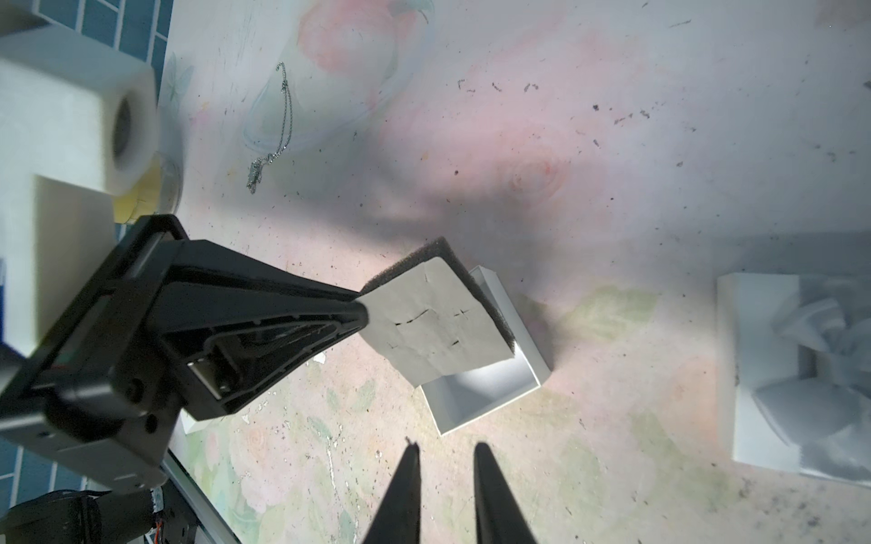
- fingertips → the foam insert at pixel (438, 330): 2.3 in
